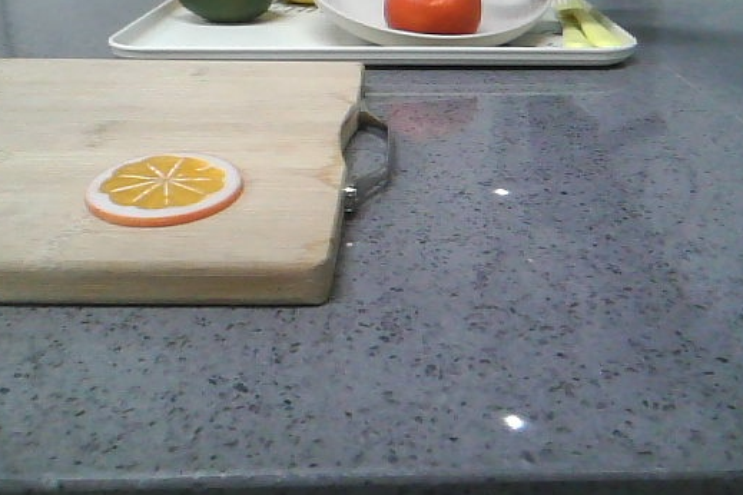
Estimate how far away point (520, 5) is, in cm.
57.0
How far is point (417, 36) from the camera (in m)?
0.484
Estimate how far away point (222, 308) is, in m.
0.230
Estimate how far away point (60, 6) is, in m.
0.766
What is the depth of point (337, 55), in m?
0.480
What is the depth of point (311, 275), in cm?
22.7
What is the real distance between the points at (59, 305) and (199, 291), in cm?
4.7
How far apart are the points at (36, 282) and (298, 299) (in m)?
0.085
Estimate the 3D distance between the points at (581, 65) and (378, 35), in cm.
14.1
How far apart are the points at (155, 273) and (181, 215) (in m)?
0.028
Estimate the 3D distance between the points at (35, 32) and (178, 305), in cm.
67.2
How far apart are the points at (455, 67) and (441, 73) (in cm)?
1.1
